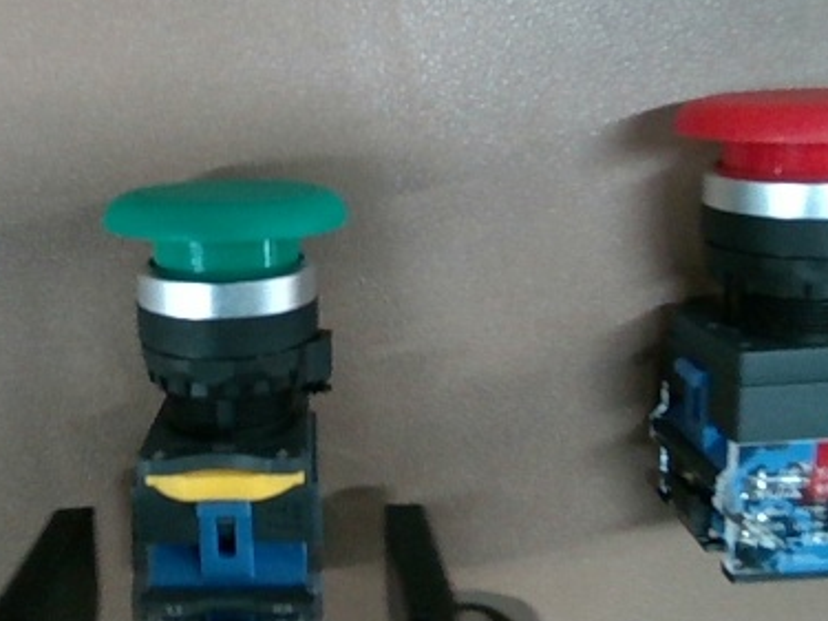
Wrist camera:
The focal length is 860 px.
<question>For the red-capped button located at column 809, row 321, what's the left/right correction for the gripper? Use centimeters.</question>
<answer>Estimate: 9.2 cm right.</answer>
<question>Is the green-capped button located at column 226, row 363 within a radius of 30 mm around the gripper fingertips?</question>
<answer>No.</answer>
